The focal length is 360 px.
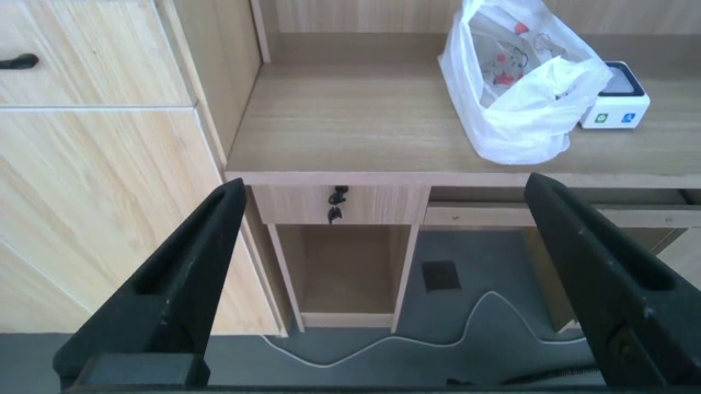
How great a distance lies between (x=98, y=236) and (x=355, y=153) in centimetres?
49.7

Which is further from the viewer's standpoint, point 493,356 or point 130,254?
point 493,356

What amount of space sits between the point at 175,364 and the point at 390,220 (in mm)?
595

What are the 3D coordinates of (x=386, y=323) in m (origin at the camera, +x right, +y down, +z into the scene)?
(0.106, 0.341, 1.041)

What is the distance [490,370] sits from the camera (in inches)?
39.90

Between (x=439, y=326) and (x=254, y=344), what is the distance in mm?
549

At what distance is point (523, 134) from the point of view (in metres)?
0.517

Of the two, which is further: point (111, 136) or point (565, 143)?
point (565, 143)

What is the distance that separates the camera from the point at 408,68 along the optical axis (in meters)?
0.730

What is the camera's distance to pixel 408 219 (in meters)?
0.649

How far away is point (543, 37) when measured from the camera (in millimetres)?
645

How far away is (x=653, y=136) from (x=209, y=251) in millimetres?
773

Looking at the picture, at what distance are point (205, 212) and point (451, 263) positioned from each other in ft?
3.862

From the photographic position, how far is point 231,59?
0.568 metres

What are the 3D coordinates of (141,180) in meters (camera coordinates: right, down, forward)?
(-0.317, -0.039, 0.550)

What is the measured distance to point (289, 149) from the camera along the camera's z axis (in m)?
0.573

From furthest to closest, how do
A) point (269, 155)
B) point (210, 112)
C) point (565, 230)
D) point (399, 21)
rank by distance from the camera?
point (399, 21), point (269, 155), point (210, 112), point (565, 230)

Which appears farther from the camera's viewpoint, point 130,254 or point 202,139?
point 130,254

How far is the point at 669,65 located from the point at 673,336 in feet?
3.233

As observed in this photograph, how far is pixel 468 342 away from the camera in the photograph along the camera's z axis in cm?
105.6

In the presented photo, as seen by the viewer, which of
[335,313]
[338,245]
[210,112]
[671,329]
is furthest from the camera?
[338,245]

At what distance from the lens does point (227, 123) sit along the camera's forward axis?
554 mm

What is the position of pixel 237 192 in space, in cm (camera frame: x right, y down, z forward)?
(-3.9, -0.5, 12.5)
